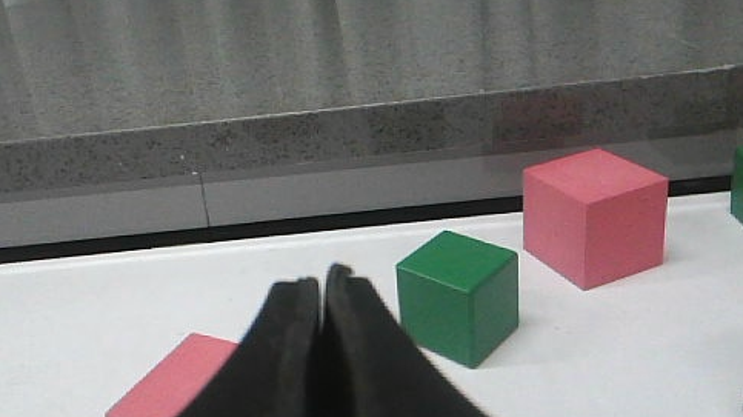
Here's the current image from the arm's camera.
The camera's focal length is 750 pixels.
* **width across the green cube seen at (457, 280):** 6.5 cm
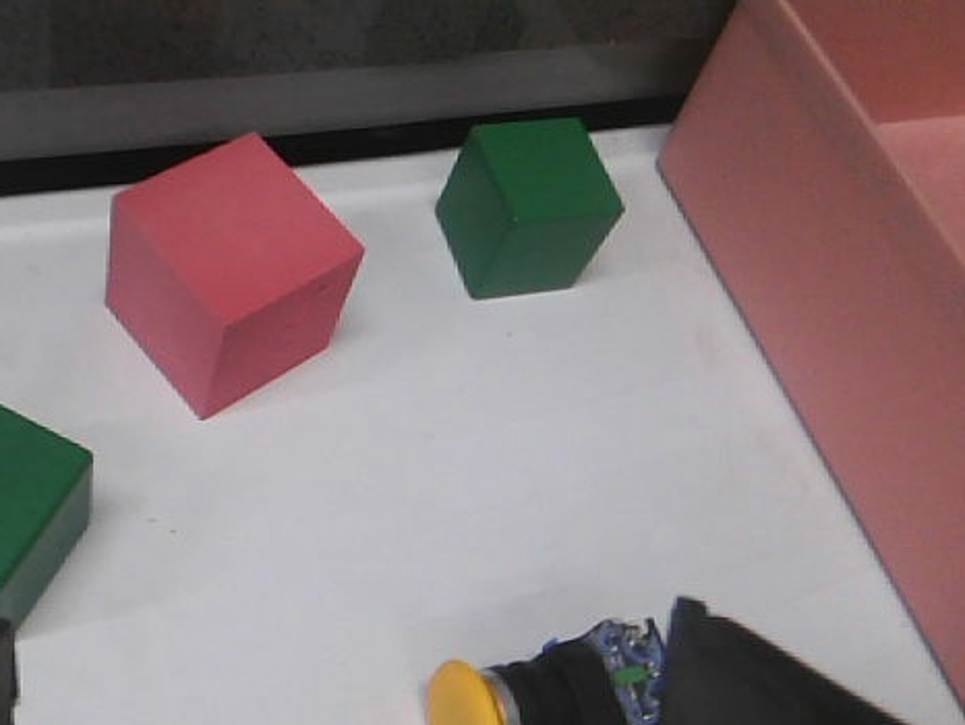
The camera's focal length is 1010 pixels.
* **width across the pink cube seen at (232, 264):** 8.1 cm
